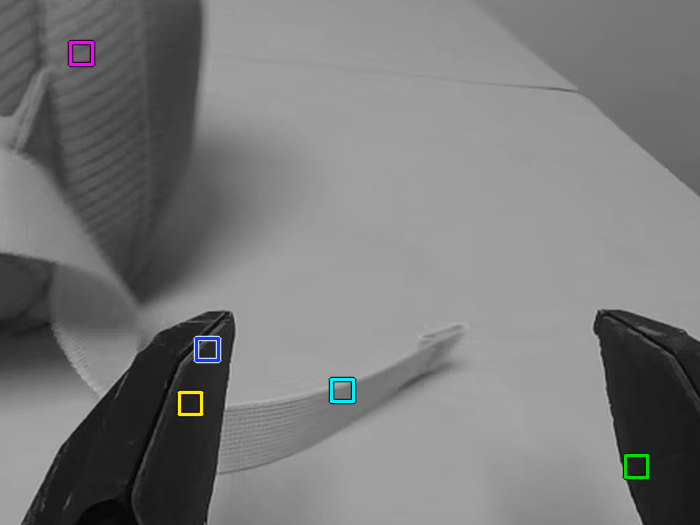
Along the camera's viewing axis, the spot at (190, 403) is 9.4 cm out.
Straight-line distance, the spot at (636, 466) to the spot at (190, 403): 7.4 cm.
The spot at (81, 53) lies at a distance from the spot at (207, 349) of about 9.2 cm.
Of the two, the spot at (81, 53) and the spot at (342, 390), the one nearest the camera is the spot at (81, 53).
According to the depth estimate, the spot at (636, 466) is 10.2 cm from the camera.
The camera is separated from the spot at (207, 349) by 10.4 cm.
